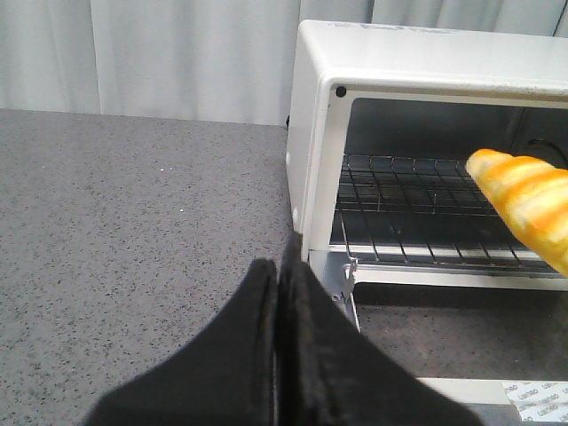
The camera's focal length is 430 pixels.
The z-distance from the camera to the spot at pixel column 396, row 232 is 44.9 cm.
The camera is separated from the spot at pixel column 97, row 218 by 48.1 cm.
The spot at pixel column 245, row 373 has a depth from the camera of 6.4 cm.
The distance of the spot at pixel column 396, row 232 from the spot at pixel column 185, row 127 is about 41.2 cm.
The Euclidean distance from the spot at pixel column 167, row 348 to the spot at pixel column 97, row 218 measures 20.2 cm.
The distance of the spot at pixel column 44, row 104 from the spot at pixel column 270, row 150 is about 38.4 cm.
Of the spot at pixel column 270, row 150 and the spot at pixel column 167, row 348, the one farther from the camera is the spot at pixel column 270, row 150.
